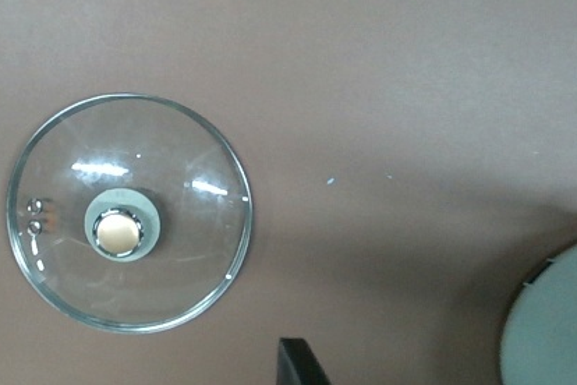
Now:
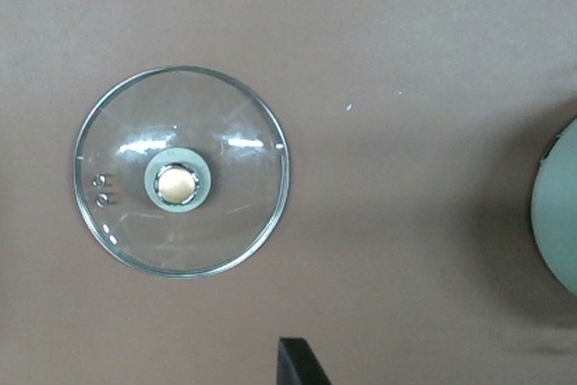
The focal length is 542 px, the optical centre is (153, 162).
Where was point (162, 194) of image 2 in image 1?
[100, 240]
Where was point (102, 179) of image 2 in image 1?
[38, 205]
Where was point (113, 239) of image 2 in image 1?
[41, 265]
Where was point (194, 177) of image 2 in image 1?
[140, 228]
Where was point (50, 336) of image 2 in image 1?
out of view
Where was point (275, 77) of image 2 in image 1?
[255, 130]
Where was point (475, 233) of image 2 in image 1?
[437, 344]
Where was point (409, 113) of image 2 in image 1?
[394, 201]
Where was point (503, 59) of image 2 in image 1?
[509, 163]
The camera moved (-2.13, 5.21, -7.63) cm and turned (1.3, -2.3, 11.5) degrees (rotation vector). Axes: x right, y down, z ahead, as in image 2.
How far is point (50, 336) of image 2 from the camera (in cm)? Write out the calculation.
Match in image 1: out of view, so can't triangulate
Depth by eye ≈ 65.2 cm
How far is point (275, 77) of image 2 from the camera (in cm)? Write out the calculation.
Match in image 1: (255, 130)
Lens distortion: small
Without the rotation = (255, 130) rotated by (-1.3, 2.3, -11.5) degrees = (270, 120)
Parallax in y = 120 − 77 = 43 px
Pixels from centre = 120 − 162 = -42 px
Depth = (focal length × move down − pixels from centre × move ahead) / parallax = (542 × 5.21 − (-42) × (-7.63)) / 43 = (2823.82 − 320.46) / 43 = 2503.36 / 43 = 58.2 cm
